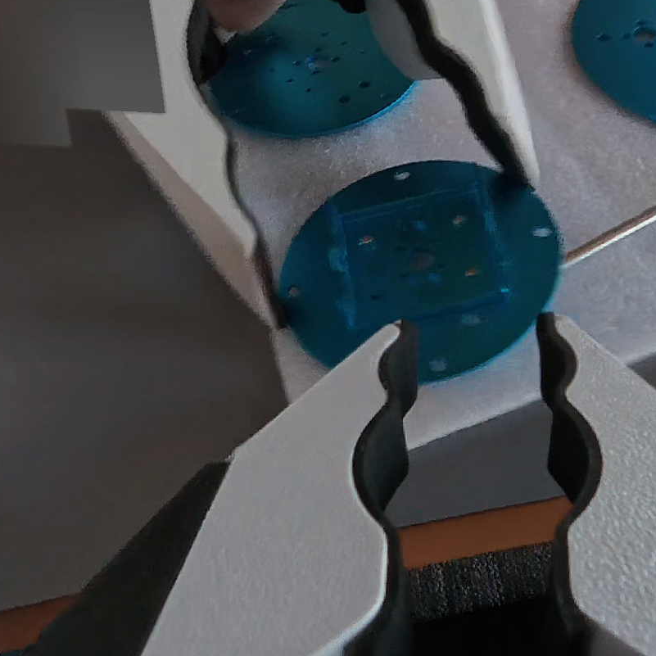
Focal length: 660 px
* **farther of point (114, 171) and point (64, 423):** point (114, 171)
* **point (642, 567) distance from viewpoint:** 7 cm
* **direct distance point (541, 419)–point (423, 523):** 4 cm
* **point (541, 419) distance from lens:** 16 cm
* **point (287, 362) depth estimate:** 19 cm
